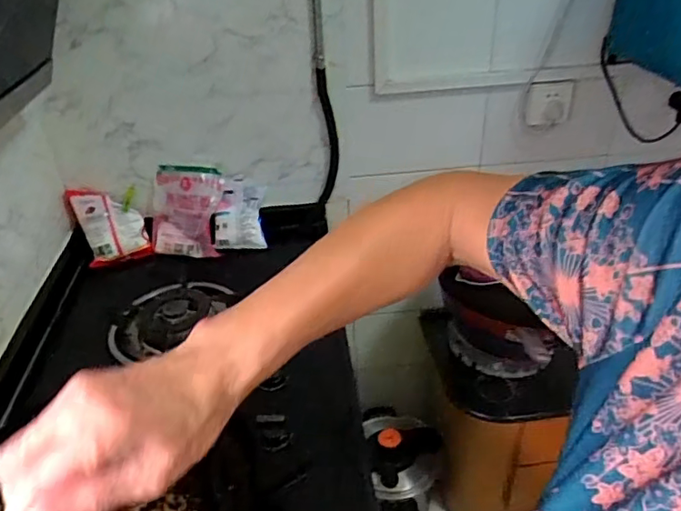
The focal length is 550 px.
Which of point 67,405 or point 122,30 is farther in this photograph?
point 122,30

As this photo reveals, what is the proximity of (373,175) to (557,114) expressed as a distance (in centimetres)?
45.4

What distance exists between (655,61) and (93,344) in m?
1.37

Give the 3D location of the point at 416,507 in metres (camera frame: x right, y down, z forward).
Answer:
(0.201, 0.663, 1.445)

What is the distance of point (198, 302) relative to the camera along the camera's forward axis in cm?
106.8

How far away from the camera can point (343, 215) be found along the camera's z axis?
138.9cm

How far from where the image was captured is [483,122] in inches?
51.30

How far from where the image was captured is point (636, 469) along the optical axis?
0.24 m

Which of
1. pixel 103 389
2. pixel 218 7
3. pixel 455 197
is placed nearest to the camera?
pixel 103 389

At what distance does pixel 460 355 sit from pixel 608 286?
1.05 m

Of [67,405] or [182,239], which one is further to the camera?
[182,239]

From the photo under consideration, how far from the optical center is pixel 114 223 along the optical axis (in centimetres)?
129.1

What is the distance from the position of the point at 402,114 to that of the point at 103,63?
70.6 cm

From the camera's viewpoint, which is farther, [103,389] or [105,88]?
[105,88]

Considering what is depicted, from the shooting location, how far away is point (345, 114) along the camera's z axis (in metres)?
1.29

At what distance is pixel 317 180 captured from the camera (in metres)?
1.36

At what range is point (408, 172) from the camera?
137.7 centimetres

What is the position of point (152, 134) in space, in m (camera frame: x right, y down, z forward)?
(-0.442, -0.285, 1.291)

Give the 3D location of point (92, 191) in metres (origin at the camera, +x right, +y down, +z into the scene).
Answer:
(-0.597, -0.154, 1.323)

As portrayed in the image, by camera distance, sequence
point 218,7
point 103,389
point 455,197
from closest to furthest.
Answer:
point 103,389 < point 455,197 < point 218,7

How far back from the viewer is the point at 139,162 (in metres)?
1.33

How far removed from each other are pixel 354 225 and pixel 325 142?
37.59 inches

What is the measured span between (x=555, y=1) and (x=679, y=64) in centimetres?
33.3
